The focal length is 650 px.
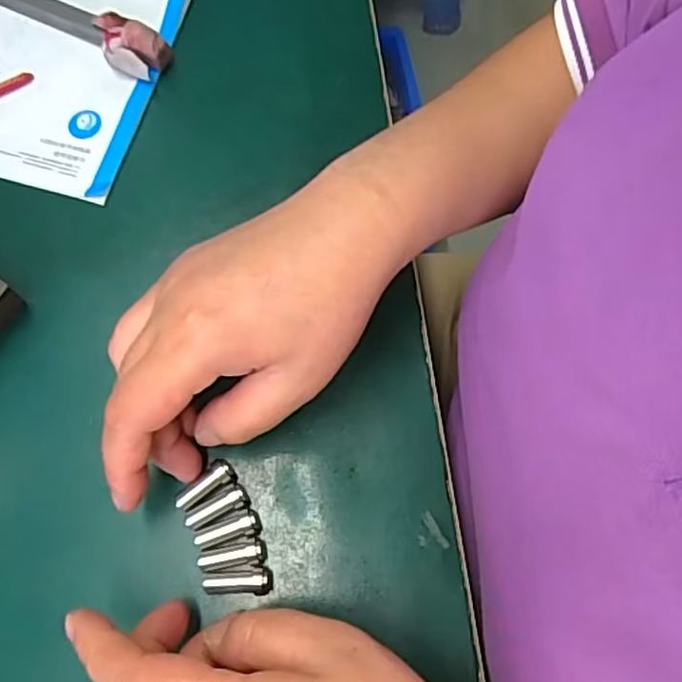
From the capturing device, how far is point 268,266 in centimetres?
22.7

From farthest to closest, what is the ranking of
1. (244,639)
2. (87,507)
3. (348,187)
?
(87,507), (348,187), (244,639)

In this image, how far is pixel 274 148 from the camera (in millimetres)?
337

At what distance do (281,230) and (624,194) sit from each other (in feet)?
0.385

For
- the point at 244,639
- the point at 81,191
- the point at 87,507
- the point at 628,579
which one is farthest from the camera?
the point at 81,191

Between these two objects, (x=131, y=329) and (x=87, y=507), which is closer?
(x=131, y=329)

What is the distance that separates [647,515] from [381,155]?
6.16 inches

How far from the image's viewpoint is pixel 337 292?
23.2 centimetres

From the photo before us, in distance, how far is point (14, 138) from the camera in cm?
33.5

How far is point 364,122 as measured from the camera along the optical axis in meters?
0.337

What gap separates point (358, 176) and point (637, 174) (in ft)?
0.317

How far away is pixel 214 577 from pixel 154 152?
21.0 centimetres

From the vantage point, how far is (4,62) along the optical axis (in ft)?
1.158

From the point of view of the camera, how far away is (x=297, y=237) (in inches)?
9.18

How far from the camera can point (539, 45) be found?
0.996 ft

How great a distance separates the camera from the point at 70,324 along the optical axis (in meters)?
0.304

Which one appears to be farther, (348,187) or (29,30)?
(29,30)

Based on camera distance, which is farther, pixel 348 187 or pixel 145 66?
pixel 145 66

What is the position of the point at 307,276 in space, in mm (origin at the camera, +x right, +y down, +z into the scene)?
(-12, -22, 227)

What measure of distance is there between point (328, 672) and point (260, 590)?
0.066 m

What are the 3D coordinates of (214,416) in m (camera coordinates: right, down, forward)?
(-0.050, 0.030, 0.253)

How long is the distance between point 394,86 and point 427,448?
1058mm

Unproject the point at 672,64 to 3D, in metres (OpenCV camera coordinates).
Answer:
(0.103, -0.086, 0.206)
